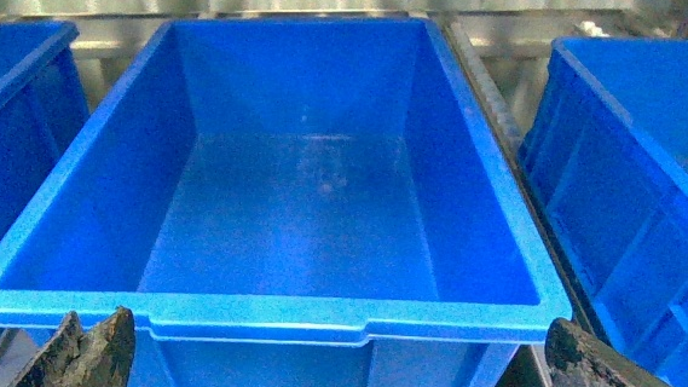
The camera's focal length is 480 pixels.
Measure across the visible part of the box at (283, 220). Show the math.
Actual span ≈ 34.3 cm
Edges: (23, 213), (537, 228)
Span in pixels = sqrt((537 - 23)^2 + (228 - 213)^2) = 514 px
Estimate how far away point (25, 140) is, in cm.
53.0
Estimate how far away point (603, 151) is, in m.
0.46
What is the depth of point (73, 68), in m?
0.64
